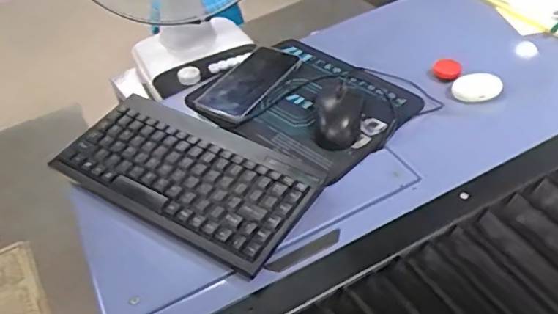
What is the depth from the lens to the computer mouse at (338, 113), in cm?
66.9
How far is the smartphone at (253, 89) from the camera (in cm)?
74.4
